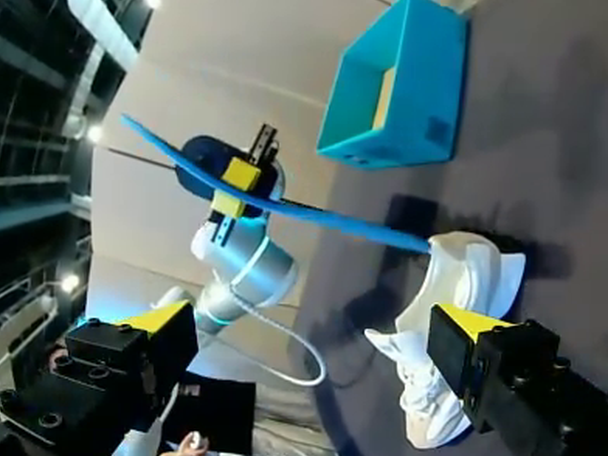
- From this vantage point, how far off is the spot at x=342, y=82, in mm? Reply in plain English.
- The depth at the spot at x=342, y=82 is 806 millimetres.
- Tell me: the spot at x=363, y=11 or the spot at x=580, y=75, which is nearer the camera? Reply in plain English.
- Weighing the spot at x=363, y=11 against the spot at x=580, y=75 for camera distance, the nearer is the spot at x=580, y=75.
- For this image, determine the depth of the spot at x=497, y=354. (in mm) Reply in plain English.
- Along the camera's viewing axis, the spot at x=497, y=354 is 66 millimetres out.
- What's the depth of the spot at x=297, y=345 in this frame, in mm? Reply in plain English.
- From the viewpoint of this photo, the spot at x=297, y=345 is 1008 millimetres away.
